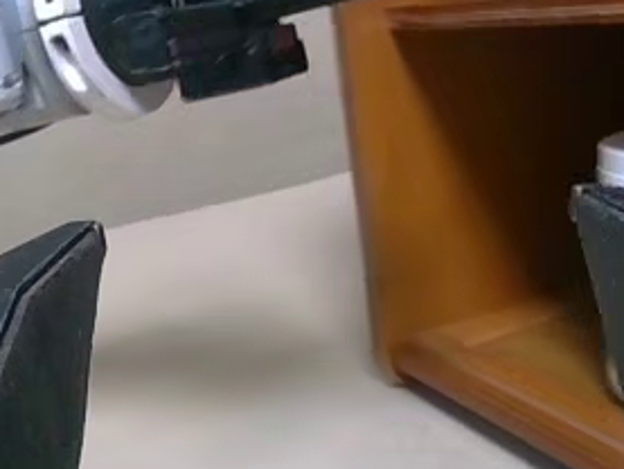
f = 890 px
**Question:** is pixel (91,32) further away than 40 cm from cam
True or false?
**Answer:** False.

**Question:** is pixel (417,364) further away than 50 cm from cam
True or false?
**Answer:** False.

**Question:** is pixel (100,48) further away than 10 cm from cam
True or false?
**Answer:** True.

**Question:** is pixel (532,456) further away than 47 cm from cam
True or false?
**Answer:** False.

